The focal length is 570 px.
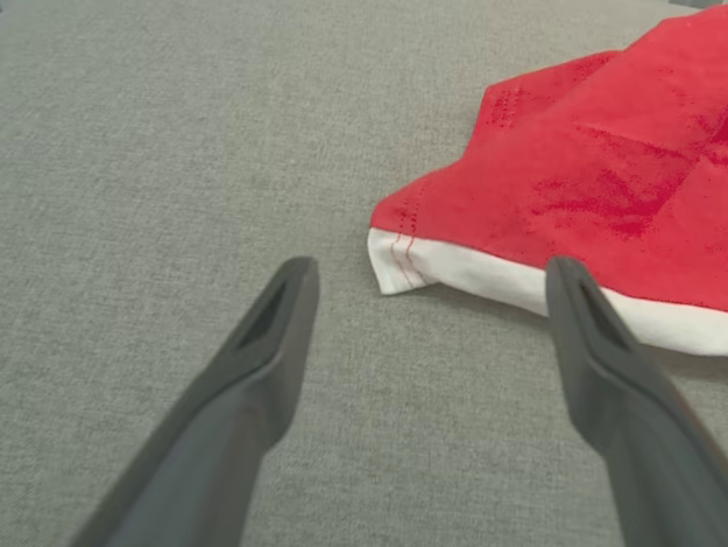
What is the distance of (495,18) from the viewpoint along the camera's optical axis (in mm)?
366

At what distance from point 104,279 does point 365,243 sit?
96 mm

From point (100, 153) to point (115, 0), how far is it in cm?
16.7

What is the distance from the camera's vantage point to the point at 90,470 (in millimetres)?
179

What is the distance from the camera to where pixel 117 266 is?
217 millimetres

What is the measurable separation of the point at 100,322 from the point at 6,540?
2.71 inches

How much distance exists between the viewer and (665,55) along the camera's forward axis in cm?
21.7

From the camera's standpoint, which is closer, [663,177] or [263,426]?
[263,426]

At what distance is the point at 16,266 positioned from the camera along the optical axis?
8.49 inches

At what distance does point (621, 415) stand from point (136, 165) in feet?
0.753

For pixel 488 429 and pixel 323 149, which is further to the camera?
pixel 323 149

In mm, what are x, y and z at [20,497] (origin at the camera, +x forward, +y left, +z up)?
(176, 100, -65)

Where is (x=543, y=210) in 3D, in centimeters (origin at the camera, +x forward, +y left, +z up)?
(20.1, -6.5, 2.3)

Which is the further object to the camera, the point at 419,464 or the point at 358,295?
the point at 358,295

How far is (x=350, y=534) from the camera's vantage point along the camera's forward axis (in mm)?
175

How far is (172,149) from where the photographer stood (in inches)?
10.10

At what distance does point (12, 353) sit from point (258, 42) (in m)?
0.210

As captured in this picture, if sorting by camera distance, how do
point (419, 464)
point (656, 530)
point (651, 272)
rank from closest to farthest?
point (656, 530) → point (419, 464) → point (651, 272)

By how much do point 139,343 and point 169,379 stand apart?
0.018 m

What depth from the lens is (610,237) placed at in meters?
0.210

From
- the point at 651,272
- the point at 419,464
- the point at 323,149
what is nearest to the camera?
the point at 419,464

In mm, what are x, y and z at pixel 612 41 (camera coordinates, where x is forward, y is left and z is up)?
(352, -163, 152)

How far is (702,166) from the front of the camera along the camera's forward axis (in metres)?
0.224
